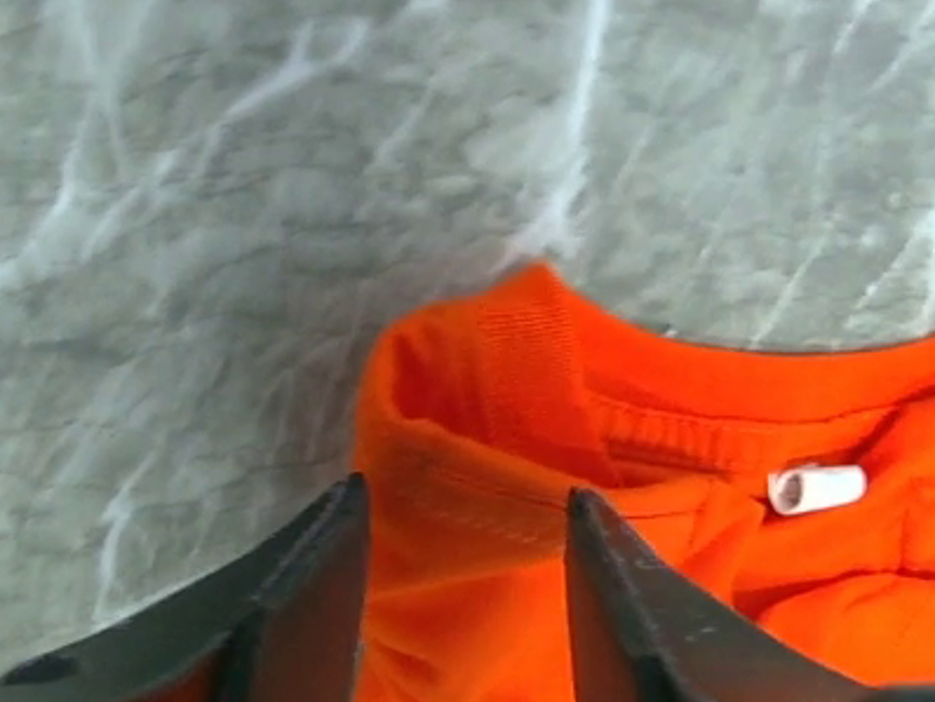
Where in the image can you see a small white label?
(816, 487)
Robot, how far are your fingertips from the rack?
not visible
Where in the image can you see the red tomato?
no red tomato in this image
